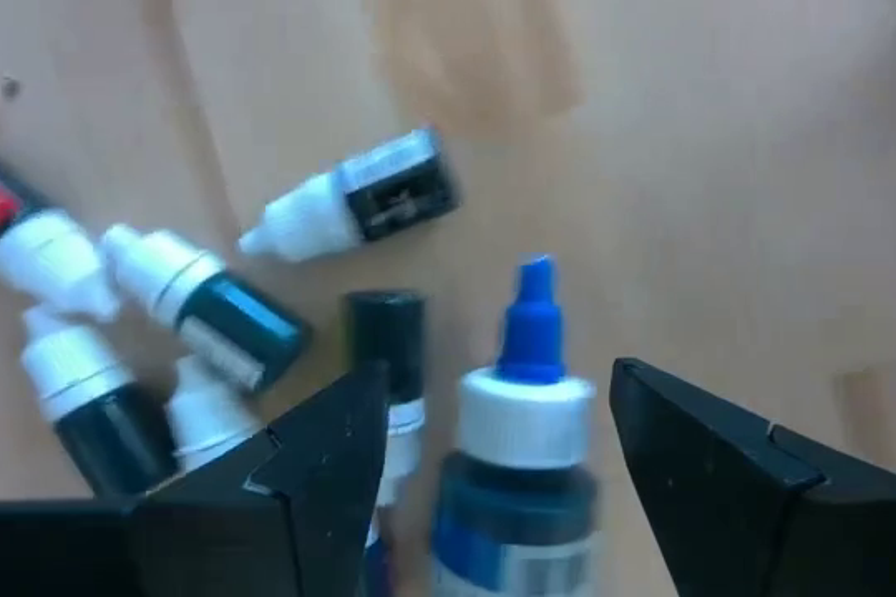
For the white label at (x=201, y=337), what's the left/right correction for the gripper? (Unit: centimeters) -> left: 6.7
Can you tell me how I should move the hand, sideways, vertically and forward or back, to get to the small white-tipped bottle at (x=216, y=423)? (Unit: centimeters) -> left: 6.5, then down: 1.2, then forward: 0.6
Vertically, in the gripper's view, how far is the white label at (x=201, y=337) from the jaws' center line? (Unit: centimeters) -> up: 0.7
